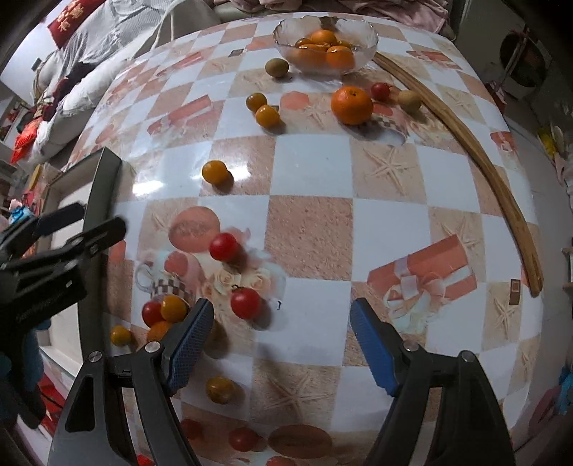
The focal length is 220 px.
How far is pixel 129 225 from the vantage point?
19.3 centimetres

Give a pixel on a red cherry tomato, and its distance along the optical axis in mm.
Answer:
[245, 303], 140 mm

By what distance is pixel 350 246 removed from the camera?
15.5 centimetres

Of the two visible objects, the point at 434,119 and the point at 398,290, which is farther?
the point at 434,119

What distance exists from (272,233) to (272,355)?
0.09 metres

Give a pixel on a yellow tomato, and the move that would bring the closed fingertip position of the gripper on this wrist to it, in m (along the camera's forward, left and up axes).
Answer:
[214, 172], offset (0.040, 0.056, 0.096)

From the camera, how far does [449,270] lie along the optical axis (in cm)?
13.7

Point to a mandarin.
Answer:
[351, 101]

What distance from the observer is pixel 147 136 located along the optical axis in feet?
0.72

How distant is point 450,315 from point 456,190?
109 mm

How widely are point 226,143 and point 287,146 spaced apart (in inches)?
2.37

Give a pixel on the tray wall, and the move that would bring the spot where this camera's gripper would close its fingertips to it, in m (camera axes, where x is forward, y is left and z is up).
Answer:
(98,200), offset (0.057, 0.212, 0.088)

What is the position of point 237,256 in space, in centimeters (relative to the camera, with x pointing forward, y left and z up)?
(16.7, 3.3, -0.9)

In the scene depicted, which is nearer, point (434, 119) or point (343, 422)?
point (343, 422)

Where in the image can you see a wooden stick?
(476, 151)

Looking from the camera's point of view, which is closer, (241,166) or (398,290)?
(398,290)

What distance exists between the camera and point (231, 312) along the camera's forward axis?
0.520 feet

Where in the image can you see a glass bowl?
[362, 32]

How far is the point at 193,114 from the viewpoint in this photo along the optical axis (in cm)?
21.2

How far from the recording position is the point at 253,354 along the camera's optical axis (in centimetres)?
14.9

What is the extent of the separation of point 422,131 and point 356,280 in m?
0.16

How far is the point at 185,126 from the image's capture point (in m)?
0.21

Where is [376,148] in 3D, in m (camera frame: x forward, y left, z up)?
(0.168, -0.084, 0.085)
